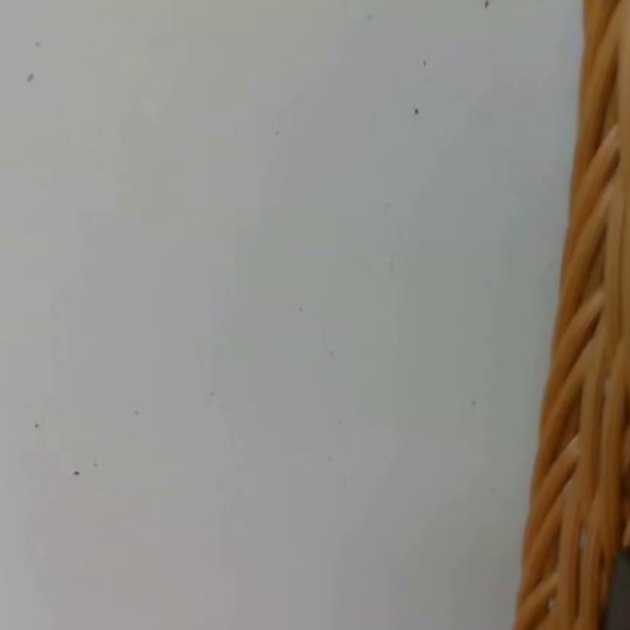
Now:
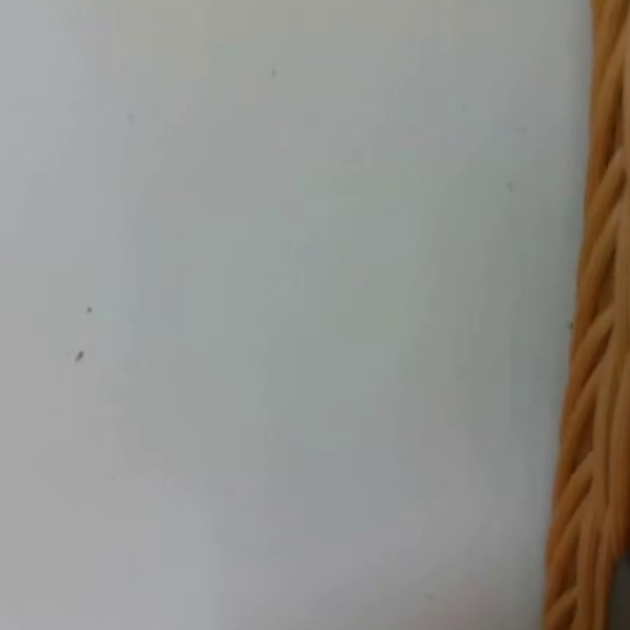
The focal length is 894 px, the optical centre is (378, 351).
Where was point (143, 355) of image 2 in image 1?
[77, 89]
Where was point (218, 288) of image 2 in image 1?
[132, 47]
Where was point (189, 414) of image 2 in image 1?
[111, 138]
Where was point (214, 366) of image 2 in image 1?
[129, 105]
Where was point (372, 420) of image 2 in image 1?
[252, 164]
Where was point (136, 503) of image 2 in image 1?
[72, 198]
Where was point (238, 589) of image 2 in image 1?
[150, 276]
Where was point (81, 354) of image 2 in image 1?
[32, 82]
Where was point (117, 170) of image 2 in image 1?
out of view
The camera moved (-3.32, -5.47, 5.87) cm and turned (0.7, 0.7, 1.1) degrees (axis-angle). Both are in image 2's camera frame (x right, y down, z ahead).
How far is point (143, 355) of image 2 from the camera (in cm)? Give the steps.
Same point in image 1: (77, 89)
Lens distortion: small
Corrected for the turn = (77, 89) rotated by (-0.7, -0.7, -1.1) degrees = (61, 106)
Disparity in y = 106 - 355 = -249 px
Pixels from centre = 106 - 351 = -245 px
Depth = (focal length × move down - pixels from centre × move ahead) / disparity = (894 × (-5.47) - (-245) × 5.87) / (-249) = (-4890.18 - (-1438.15)) / (-249) = -3452.03 / (-249) = 13.9 cm
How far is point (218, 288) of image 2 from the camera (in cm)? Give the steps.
Same point in image 1: (132, 47)
Lens distortion: small
Corrected for the turn = (132, 47) rotated by (-0.7, -0.7, -1.1) degrees = (116, 63)
Disparity in y = 63 - 288 = -225 px
Pixels from centre = 63 - 351 = -288 px
Depth = (focal length × move down - pixels from centre × move ahead) / disparity = (894 × (-5.47) - (-288) × 5.87) / (-225) = (-4890.18 - (-1690.56)) / (-225) = -3199.62 / (-225) = 14.2 cm
